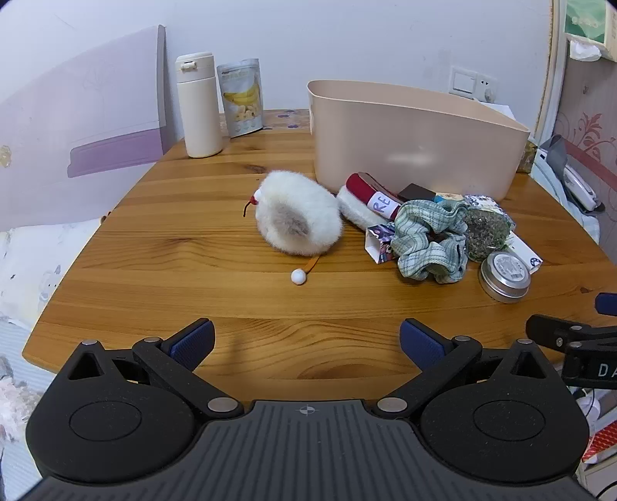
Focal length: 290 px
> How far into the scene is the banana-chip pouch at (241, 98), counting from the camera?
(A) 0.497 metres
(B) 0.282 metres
A
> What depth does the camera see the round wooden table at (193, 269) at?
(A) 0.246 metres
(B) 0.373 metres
A
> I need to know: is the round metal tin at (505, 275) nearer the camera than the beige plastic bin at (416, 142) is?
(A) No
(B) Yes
B
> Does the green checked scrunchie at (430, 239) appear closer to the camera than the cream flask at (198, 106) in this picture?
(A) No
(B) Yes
B
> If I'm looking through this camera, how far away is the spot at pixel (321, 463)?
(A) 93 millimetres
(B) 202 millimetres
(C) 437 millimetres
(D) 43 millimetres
D
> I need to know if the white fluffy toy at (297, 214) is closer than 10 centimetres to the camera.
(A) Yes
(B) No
B
